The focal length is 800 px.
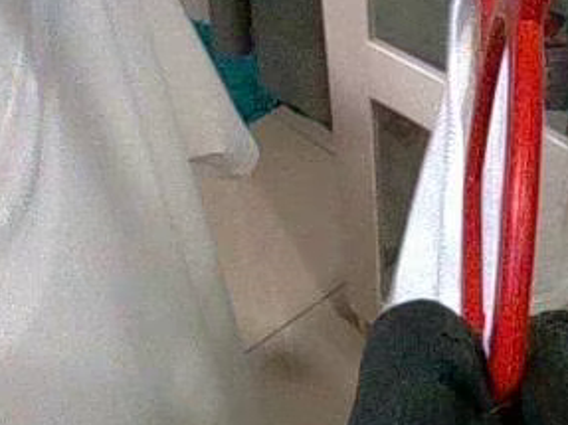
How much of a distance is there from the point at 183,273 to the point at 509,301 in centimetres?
38.0

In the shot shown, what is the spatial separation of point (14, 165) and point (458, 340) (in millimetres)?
248

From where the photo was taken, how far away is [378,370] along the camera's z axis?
3.08 inches

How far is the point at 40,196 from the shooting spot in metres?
0.316

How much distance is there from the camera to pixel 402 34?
795 millimetres

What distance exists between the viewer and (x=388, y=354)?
8.0 centimetres

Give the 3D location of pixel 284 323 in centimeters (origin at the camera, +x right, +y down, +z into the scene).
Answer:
(0.1, 15.8, 115.4)

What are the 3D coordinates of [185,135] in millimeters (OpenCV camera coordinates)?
(-55, -44, 485)

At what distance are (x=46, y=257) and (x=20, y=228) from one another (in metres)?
0.020

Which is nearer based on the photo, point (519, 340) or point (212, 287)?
point (519, 340)

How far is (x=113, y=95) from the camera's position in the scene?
13.82 inches

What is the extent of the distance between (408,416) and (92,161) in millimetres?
295

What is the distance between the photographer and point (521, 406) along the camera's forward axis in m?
0.076

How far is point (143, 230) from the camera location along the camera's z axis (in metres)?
0.396

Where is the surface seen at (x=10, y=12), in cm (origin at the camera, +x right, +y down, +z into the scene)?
(-8.9, -6.6, 29.3)

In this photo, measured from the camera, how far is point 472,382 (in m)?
0.074

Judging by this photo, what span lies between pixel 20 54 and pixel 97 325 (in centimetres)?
11.9

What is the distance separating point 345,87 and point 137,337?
1.722 feet

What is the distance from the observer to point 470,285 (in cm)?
11.8
